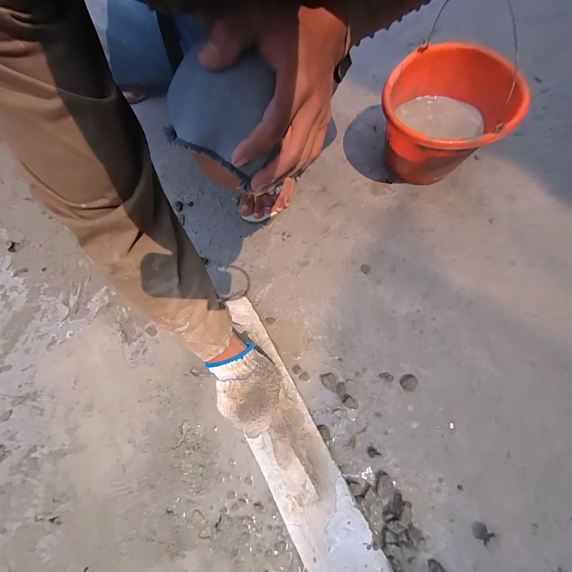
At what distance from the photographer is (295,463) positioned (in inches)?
16.33

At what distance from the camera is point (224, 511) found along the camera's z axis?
1.489 ft

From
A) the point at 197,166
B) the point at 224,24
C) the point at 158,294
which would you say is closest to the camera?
the point at 224,24

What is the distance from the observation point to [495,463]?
467 millimetres

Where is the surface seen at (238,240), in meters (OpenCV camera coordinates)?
(-0.104, -0.101, 0.604)

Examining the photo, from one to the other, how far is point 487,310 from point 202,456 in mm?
605

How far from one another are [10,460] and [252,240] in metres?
0.602

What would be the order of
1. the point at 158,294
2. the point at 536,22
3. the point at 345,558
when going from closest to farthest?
the point at 158,294 → the point at 345,558 → the point at 536,22

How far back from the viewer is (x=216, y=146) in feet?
0.780

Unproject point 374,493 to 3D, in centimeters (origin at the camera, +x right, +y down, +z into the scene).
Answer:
(14.5, 34.1, 44.9)

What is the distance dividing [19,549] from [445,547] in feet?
2.274

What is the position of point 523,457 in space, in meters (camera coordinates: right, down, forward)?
(0.404, 0.291, 0.467)

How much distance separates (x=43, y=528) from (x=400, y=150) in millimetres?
922

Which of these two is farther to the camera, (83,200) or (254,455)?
(254,455)

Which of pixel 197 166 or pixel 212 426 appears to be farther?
pixel 197 166

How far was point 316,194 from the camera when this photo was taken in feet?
2.077

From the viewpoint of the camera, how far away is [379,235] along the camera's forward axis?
1.936 ft

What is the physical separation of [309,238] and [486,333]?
15.50 inches

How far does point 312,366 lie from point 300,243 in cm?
25.5

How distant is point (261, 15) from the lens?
0.684ft

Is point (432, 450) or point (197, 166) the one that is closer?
point (432, 450)

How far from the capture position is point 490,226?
1.937 ft

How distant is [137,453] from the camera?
0.490 meters
